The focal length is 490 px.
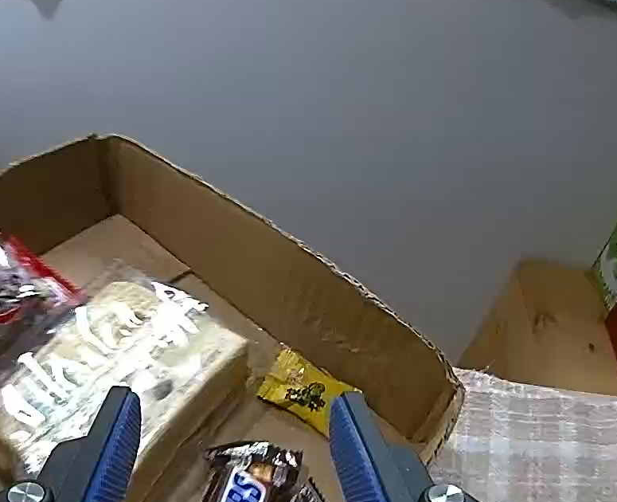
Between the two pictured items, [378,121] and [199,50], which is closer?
[199,50]

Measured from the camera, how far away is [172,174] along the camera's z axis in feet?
0.87

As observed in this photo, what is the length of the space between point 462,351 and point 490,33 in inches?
23.19

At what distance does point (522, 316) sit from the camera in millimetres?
679

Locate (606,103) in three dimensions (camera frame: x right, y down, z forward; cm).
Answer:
(40.9, -19.9, 55.5)

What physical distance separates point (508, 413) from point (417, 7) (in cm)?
45.7

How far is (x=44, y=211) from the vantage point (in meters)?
0.27

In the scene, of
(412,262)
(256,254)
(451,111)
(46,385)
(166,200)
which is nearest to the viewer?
(46,385)

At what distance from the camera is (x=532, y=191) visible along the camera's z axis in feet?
2.17

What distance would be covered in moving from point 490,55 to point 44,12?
1.888 feet

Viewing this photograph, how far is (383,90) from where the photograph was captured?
1.931 feet

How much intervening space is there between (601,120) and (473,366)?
1.529ft

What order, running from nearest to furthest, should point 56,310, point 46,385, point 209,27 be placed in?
point 46,385 < point 56,310 < point 209,27

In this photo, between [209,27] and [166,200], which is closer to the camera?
[166,200]

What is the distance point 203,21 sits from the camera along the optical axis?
544 millimetres

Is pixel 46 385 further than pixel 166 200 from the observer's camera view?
No

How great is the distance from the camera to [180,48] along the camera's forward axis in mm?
567

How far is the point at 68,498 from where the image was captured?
0.220 feet

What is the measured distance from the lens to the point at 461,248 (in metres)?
0.74

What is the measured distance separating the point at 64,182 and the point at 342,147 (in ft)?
1.41

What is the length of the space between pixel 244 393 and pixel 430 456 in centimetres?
10.2

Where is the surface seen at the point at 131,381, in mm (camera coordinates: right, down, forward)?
(-72, 54, 189)

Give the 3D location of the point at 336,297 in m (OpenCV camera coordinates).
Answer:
(0.013, 0.021, 0.224)
